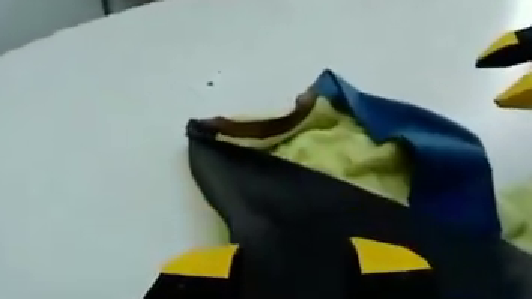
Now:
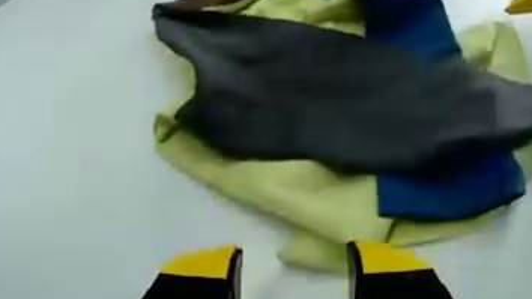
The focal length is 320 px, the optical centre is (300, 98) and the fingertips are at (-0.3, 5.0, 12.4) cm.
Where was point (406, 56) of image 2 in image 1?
[446, 233]
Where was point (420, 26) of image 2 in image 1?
[464, 196]
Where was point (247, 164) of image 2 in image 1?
out of view
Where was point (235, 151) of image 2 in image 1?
out of view
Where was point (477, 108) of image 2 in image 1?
out of view
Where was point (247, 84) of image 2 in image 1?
[280, 250]
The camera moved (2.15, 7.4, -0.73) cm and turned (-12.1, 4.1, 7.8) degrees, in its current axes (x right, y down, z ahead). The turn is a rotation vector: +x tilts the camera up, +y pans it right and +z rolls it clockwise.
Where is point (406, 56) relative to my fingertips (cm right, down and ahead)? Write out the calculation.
Match in image 1: (446, 233)
Lens distortion: too large to triangulate
Depth ~ 23.5 cm
Right of the camera ~ 8.2 cm
Down from the camera ~ -3.2 cm
Offset = (right, down, depth) - fingertips = (8.2, -3.2, 23.5) - (-0.3, 5.0, 12.4) = (8.5, -8.2, 11.1) cm
If I closed now, would that point be between the fingertips? no
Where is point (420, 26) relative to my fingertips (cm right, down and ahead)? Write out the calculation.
Match in image 1: (464, 196)
Lens distortion: too large to triangulate
Depth ~ 25.7 cm
Right of the camera ~ 10.3 cm
Down from the camera ~ -6.2 cm
Offset = (right, down, depth) - fingertips = (10.3, -6.2, 25.7) - (-0.3, 5.0, 12.4) = (10.6, -11.2, 13.3) cm
If I closed now, would that point be between the fingertips? no
